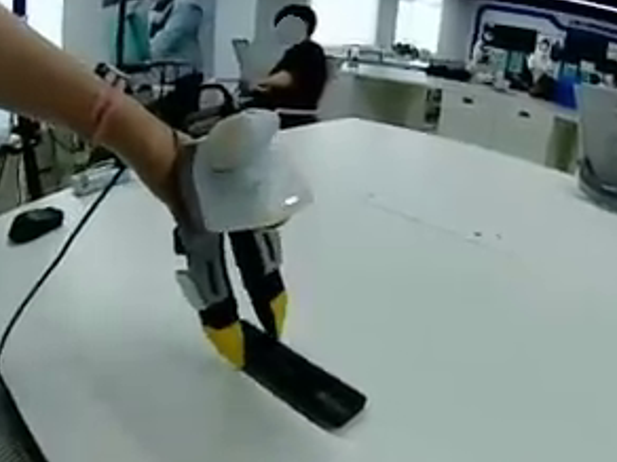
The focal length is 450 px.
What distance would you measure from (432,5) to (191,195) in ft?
21.051

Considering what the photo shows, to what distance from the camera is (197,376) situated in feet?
1.185

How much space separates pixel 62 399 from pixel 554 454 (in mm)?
412

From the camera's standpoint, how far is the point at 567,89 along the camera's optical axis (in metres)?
2.907

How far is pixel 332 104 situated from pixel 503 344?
132.92 inches

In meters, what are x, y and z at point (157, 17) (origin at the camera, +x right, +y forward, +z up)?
(-0.751, 1.879, 1.031)

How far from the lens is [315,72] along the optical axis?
2328 millimetres

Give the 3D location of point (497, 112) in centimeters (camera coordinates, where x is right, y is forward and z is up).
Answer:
(119.2, 266.3, 81.4)

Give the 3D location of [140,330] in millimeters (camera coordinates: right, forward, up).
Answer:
(-172, 420, -93)

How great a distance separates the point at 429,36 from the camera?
5.706 metres

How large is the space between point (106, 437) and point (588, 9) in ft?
21.813

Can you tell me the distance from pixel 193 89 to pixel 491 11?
501.6cm

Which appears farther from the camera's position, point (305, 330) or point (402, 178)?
point (402, 178)

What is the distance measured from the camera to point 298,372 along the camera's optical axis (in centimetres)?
34.8

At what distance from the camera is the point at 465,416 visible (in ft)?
1.030

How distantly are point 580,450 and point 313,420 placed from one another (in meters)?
0.215

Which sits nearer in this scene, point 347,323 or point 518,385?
point 518,385

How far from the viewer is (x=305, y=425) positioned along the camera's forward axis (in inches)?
12.31

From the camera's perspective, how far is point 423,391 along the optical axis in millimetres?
342

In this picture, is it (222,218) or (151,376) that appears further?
(151,376)

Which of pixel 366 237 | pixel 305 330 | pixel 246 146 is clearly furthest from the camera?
pixel 366 237

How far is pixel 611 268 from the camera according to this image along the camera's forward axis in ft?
1.787

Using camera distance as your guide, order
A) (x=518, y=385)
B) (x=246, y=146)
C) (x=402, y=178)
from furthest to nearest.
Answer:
(x=402, y=178)
(x=518, y=385)
(x=246, y=146)
